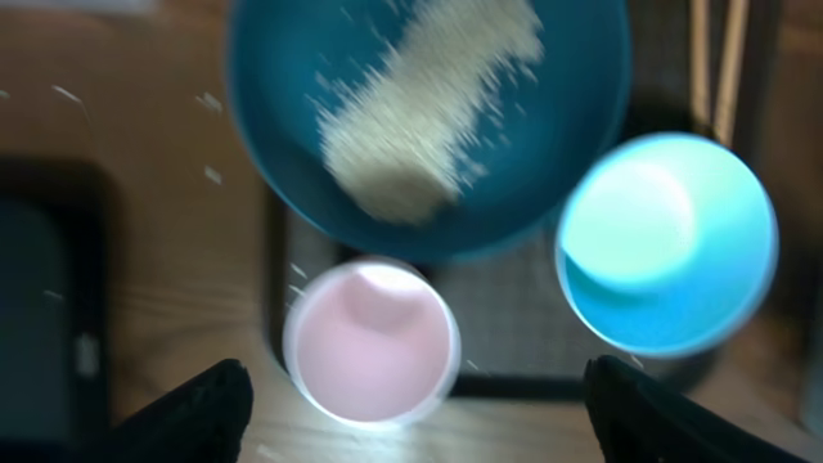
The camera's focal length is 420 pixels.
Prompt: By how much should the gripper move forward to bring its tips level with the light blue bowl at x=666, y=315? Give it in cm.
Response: About 13.6 cm

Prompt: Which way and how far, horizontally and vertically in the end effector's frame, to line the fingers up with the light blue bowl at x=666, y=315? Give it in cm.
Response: Right by 15.5 cm, then down by 8.6 cm

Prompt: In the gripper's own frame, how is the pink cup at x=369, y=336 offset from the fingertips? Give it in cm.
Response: Left by 2.8 cm, then down by 10.4 cm, then forward by 13.9 cm

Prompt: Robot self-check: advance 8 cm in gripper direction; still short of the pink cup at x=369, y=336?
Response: Yes

